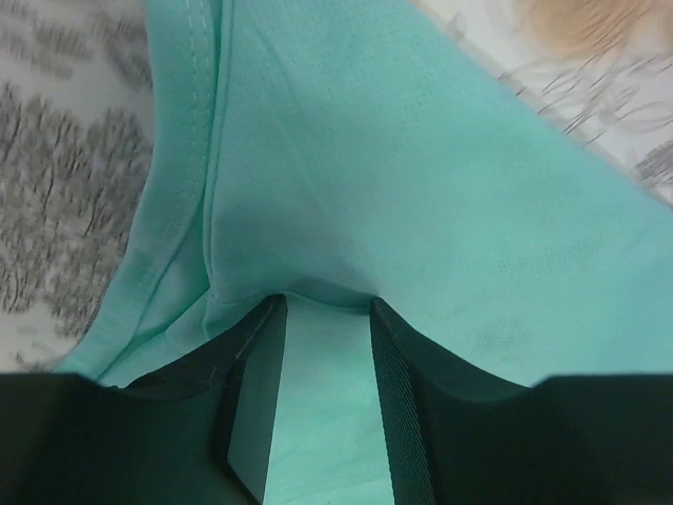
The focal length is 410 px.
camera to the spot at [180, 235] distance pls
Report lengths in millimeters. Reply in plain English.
The distance from the camera to the spot at [180, 235] is 129 mm.
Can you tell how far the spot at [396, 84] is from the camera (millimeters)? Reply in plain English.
The distance from the camera to the spot at [396, 84] is 112 mm.
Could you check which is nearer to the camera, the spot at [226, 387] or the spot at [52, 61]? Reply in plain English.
Between the spot at [226, 387] and the spot at [52, 61], the one that comes first in depth is the spot at [226, 387].
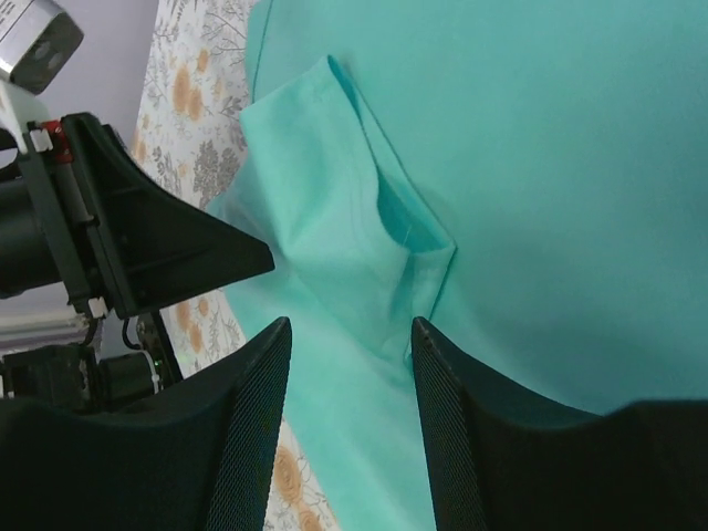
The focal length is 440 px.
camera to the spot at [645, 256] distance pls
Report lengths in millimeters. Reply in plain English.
The distance from the camera to the spot at [645, 256] is 136 mm.
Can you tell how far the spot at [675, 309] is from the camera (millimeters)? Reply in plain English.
The distance from the camera to the spot at [675, 309] is 131 mm.
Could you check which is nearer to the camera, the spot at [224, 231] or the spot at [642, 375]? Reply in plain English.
Between the spot at [224, 231] and the spot at [642, 375], the one that comes first in depth is the spot at [642, 375].
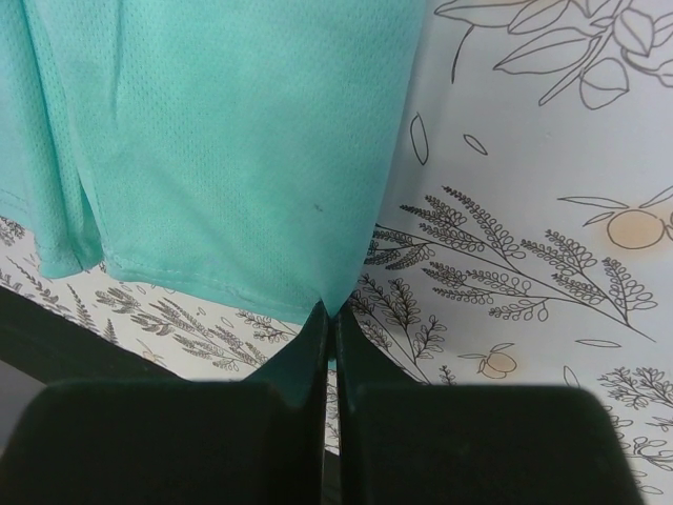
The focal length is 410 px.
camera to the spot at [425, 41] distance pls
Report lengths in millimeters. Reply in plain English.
The distance from the camera to the spot at [425, 41] is 91 mm.
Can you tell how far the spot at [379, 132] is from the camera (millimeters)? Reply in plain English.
The distance from the camera to the spot at [379, 132] is 104 mm.
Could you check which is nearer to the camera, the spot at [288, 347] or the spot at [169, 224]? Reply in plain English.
Between the spot at [288, 347] and the spot at [169, 224], the one that comes first in depth is the spot at [288, 347].
